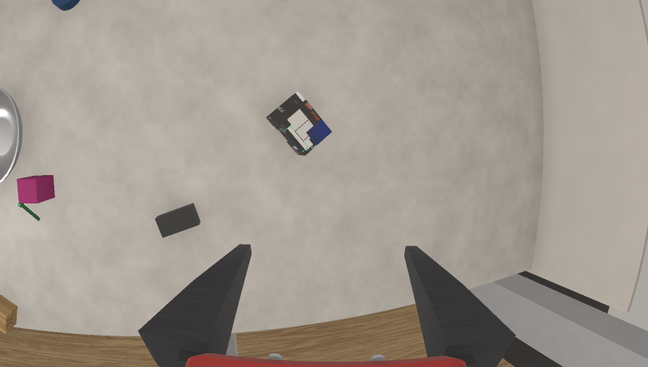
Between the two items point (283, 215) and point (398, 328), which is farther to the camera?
point (398, 328)

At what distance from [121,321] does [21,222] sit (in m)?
0.226

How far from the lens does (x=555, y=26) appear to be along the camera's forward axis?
51.5 cm

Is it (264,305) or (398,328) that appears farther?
(398,328)

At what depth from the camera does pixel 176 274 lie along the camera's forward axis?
415mm

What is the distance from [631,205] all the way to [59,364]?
4.700 feet

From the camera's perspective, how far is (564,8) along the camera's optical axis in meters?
0.478

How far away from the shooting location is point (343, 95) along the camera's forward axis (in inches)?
17.94

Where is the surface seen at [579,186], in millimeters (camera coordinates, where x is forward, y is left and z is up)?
(512, -528, -7)

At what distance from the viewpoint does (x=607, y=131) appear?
0.438 meters

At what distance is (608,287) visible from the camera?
0.428 m

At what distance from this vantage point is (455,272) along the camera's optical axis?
0.559m

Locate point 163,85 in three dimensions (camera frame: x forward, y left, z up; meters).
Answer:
(0.382, 0.217, 0.133)

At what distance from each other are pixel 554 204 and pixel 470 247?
0.791 feet

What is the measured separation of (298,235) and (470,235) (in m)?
0.331

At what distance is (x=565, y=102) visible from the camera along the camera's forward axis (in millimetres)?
528

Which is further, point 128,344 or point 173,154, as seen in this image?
point 128,344
